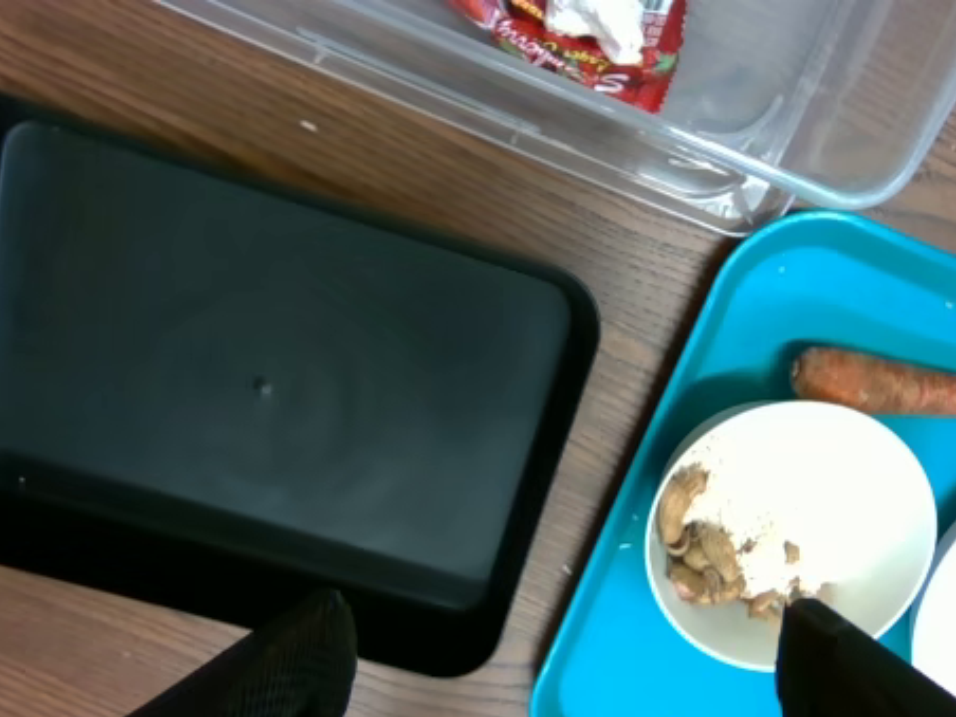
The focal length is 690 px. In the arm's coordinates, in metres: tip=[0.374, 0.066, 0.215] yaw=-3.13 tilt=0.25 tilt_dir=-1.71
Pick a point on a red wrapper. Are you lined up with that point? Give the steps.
Red wrapper: pixel (563, 53)
Spot straight below the gripper: (547, 358)
Offset right in the picture ≈ 0.005 m
Offset up in the picture ≈ 0.118 m
Picture right, in the arm's axes = (cos(yaw), sin(yaw)) = (cos(-3.13), sin(-3.13)) = (-1.000, -0.012)
Picture up, in the arm's axes = (-sin(yaw), cos(yaw)) = (0.012, -1.000)
Move = offset right · picture right + offset up · picture up = 0.005 · (-1.000, -0.012) + 0.118 · (0.012, -1.000) = (-0.004, -0.118) m
Target = tip + move = (0.374, 0.066) + (-0.004, -0.118) = (0.370, -0.052) m
Distance to move = √((-0.004)² + (-0.118)²) = 0.118 m
Lined up (within 0.02 m)? 0.118 ≥ 0.02, so no
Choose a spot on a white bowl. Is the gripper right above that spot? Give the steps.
White bowl: pixel (851, 468)
Spot straight below the gripper: (547, 358)
Offset right in the picture ≈ 0.132 m
Offset up in the picture ≈ -0.044 m
Picture right, in the arm's axes = (cos(yaw), sin(yaw)) = (cos(-3.13), sin(-3.13)) = (-1.000, -0.012)
Picture up, in the arm's axes = (-sin(yaw), cos(yaw)) = (0.012, -1.000)
Move = offset right · picture right + offset up · picture up = 0.132 · (-1.000, -0.012) + (-0.044) · (0.012, -1.000) = (-0.133, 0.042) m
Target = tip + move = (0.374, 0.066) + (-0.133, 0.042) = (0.241, 0.108) m
Distance to move = √((-0.133)² + 0.042²) = 0.139 m
Lined up (within 0.02 m)? 0.139 ≥ 0.02, so no
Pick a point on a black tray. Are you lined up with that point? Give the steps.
Black tray: pixel (182, 519)
Spot straight below the gripper: (547, 358)
Offset right in the picture ≈ -0.171 m
Offset up in the picture ≈ -0.079 m
Picture right, in the arm's axes = (cos(yaw), sin(yaw)) = (cos(-3.13), sin(-3.13)) = (-1.000, -0.012)
Picture up, in the arm's axes = (-sin(yaw), cos(yaw)) = (0.012, -1.000)
Move = offset right · picture right + offset up · picture up = -0.171 · (-1.000, -0.012) + (-0.079) · (0.012, -1.000) = (0.170, 0.081) m
Target = tip + move = (0.374, 0.066) + (0.170, 0.081) = (0.544, 0.147) m
Distance to move = √(0.170² + 0.081²) = 0.188 m
Lined up (within 0.02 m)? 0.188 ≥ 0.02, so no
